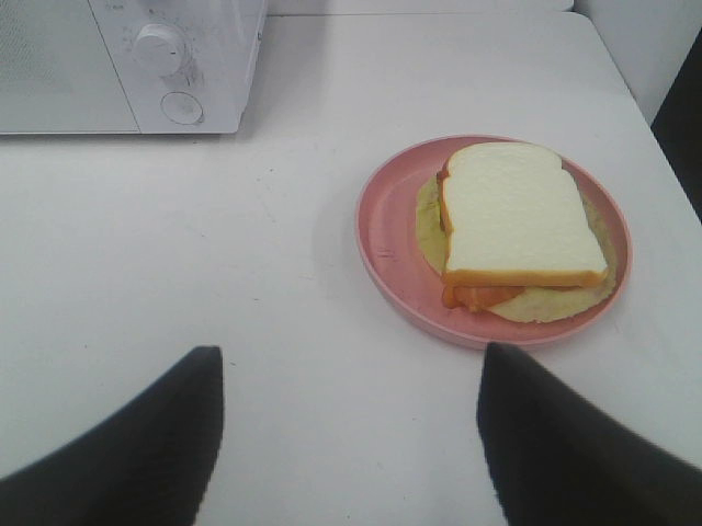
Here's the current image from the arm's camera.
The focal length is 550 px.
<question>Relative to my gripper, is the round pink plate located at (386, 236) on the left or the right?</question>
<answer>Right.</answer>
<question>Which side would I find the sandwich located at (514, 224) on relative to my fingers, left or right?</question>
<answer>Right.</answer>
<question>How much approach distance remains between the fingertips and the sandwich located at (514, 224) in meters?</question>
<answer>Roughly 0.272 meters.</answer>
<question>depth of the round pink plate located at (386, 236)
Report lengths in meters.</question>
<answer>Roughly 0.453 meters.</answer>
